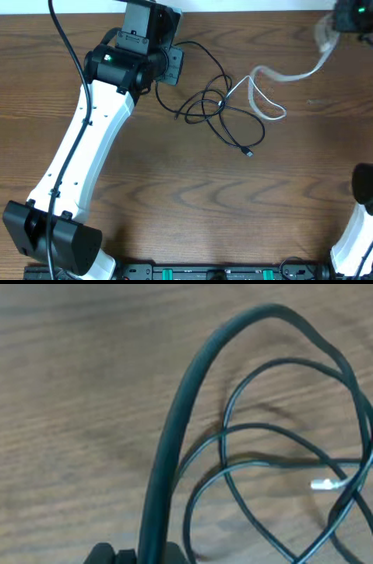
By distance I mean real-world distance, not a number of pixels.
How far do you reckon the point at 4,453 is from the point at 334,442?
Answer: 0.256 metres
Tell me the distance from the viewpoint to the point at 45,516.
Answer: 0.338 metres
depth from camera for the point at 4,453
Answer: 0.343 metres
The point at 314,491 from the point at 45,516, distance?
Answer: 0.204 metres
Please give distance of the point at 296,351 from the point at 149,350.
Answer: 0.119 metres
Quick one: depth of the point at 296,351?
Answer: 0.382 metres
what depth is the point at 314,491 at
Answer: 0.361 metres
